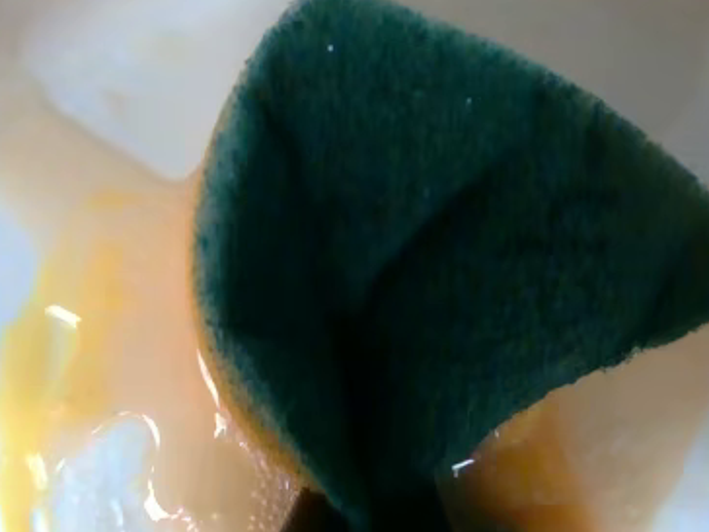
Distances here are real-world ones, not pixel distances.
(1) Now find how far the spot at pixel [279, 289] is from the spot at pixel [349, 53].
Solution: The distance separating the spot at pixel [349, 53] and the spot at pixel [279, 289] is roughly 3.6 cm.
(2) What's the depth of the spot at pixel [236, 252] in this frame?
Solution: The image puts the spot at pixel [236, 252] at a depth of 9.1 cm.
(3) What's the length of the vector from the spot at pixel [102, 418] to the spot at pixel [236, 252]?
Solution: A straight line from the spot at pixel [102, 418] to the spot at pixel [236, 252] would be 3.1 cm long.
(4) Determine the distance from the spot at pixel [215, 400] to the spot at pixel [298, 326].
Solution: The spot at pixel [298, 326] lies at a distance from the spot at pixel [215, 400] of about 1.6 cm.
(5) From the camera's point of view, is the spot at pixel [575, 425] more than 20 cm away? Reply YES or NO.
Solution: NO
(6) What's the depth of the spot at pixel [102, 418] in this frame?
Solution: As far as I can tell, the spot at pixel [102, 418] is 9.3 cm from the camera.
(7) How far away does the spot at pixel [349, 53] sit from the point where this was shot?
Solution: The scene depth at the spot at pixel [349, 53] is 9.3 cm.
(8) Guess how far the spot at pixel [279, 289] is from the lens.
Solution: Seen from the camera, the spot at pixel [279, 289] lies at a depth of 9.2 cm.
